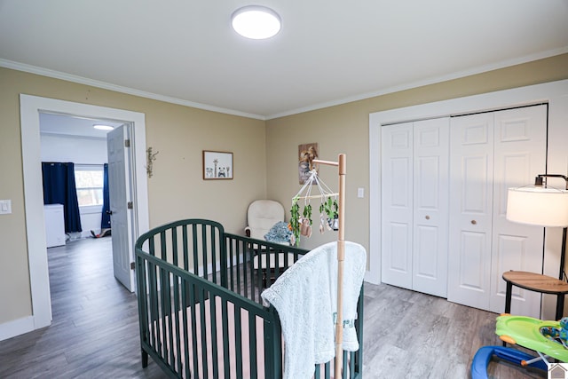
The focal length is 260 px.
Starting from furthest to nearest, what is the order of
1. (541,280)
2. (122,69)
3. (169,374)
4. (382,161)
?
(382,161)
(122,69)
(541,280)
(169,374)

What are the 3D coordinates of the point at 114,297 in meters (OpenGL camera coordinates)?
(-1.94, -1.24, -2.98)

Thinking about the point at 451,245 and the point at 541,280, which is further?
the point at 451,245

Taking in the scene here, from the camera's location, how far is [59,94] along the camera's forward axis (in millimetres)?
2447

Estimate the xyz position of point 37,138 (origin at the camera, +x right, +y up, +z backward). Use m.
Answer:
(-2.24, 0.47, -2.36)

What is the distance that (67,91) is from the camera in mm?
2496

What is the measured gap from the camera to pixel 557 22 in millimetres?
1721

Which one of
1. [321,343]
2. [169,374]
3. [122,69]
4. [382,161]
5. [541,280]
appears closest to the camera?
[321,343]

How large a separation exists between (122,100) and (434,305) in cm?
398

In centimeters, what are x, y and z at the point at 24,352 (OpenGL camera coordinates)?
(-205, -129, -205)

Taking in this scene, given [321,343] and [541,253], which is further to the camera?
[541,253]

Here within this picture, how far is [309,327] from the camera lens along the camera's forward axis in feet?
3.53

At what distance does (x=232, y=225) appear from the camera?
3.99m

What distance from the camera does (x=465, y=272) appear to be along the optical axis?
8.73 feet

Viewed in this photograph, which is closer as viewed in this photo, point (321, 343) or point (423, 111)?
point (321, 343)

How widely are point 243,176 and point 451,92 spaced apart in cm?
287

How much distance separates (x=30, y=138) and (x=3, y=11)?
1144mm

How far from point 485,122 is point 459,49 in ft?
2.75

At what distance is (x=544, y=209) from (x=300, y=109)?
2.87m

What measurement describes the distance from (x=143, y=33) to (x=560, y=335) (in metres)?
3.28

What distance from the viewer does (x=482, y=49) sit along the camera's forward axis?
2.07 m

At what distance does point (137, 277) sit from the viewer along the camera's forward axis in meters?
1.83

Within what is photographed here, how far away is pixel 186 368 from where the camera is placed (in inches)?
57.8
